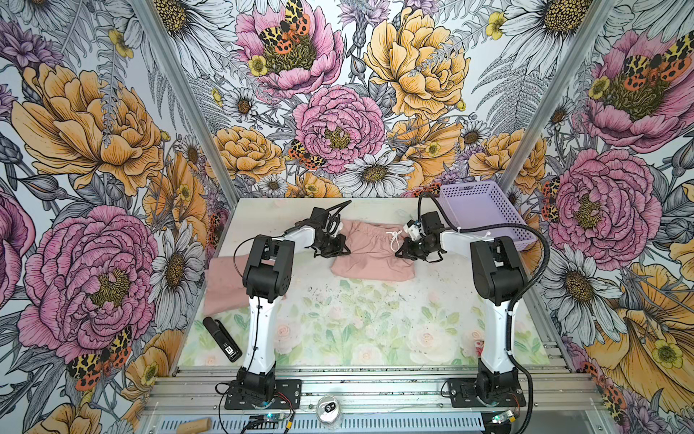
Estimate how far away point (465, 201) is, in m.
1.228
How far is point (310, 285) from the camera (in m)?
0.967
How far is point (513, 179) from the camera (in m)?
1.155
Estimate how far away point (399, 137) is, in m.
1.040
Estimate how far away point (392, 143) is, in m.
1.061
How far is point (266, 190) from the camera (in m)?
1.250
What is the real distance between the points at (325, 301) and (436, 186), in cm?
70.3
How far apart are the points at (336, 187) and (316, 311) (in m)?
0.555
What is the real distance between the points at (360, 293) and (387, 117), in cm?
63.0
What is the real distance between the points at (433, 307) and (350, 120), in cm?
71.6
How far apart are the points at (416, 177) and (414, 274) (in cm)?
44.1
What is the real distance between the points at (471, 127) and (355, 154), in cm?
44.1
